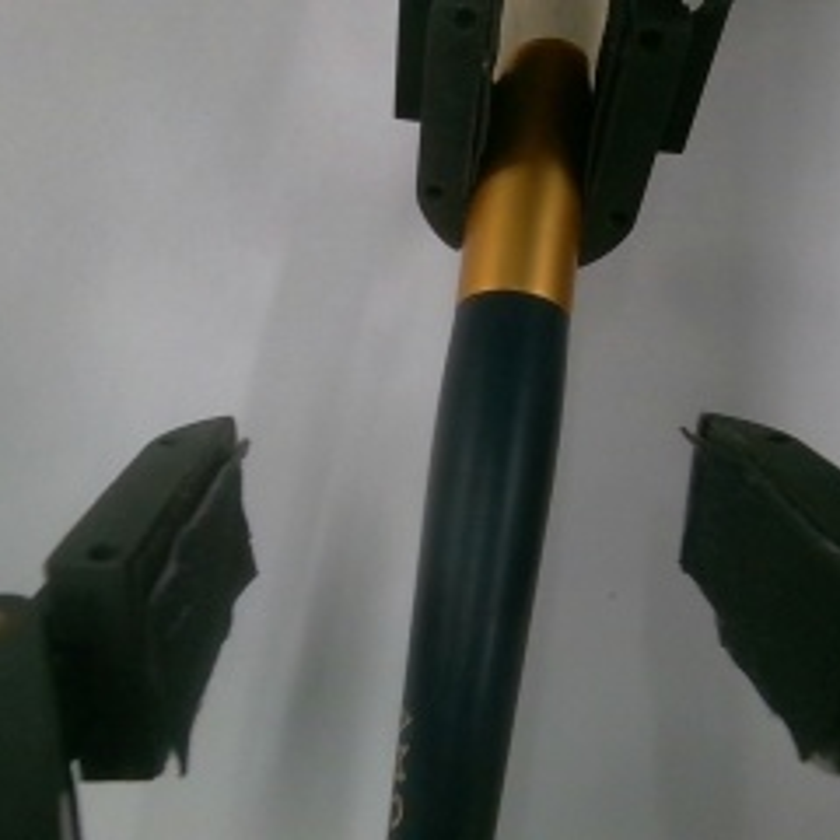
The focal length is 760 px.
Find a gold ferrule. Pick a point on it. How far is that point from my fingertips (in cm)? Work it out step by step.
Where the fingertips would meet: pixel (457, 470), depth ≈ 11.4 cm
Gold ferrule: pixel (523, 229), depth ≈ 10.5 cm
Forward = object depth − fingertip depth = 10.5 − 11.4 = -0.9 cm
Right of the fingertips ≈ 0.8 cm
Down from the fingertips ≈ -3.4 cm
Total distance = √(forward² + right² + down²) = √((-0.9)² + 0.8² + (-3.4)²) = 3.6 cm
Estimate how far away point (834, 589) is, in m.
0.069
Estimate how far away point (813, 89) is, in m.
0.196
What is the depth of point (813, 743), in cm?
7.2
